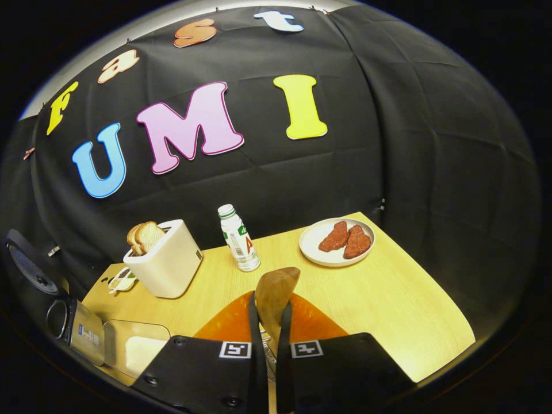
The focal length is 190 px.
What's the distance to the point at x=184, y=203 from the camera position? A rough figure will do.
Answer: around 64 cm
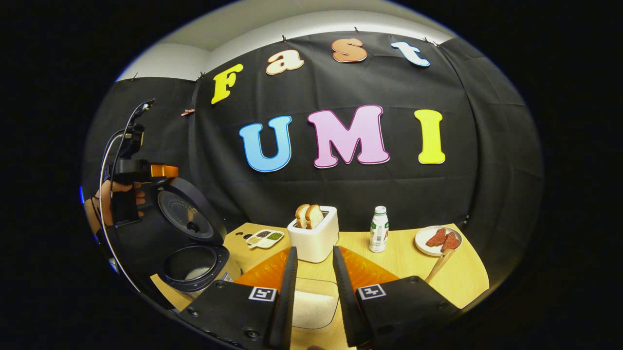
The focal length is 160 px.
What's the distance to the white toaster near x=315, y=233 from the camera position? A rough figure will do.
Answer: around 46 cm
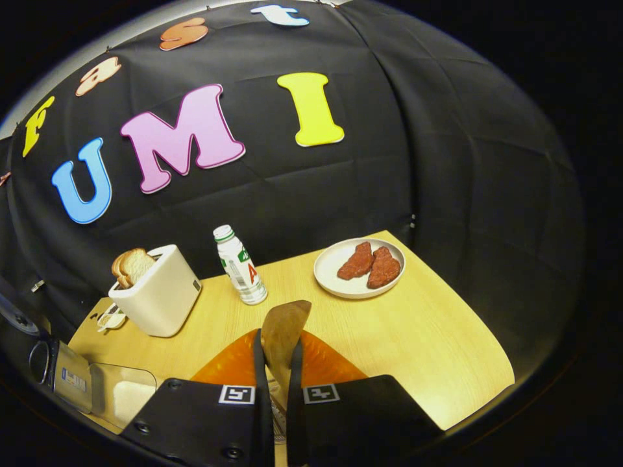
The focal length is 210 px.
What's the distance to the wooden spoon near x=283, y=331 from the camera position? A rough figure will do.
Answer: around 11 cm
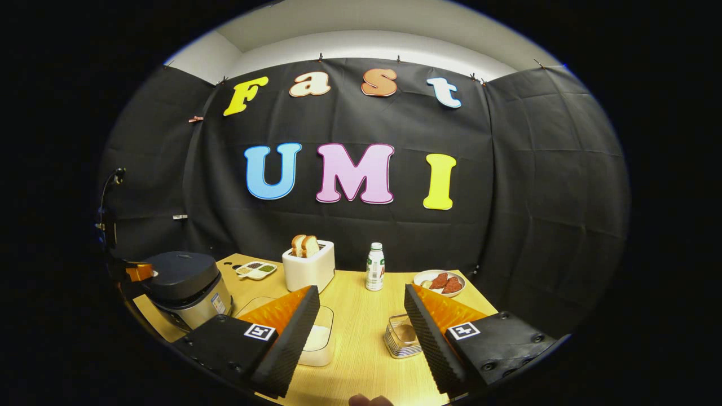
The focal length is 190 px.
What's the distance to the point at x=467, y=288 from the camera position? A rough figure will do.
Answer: around 53 cm
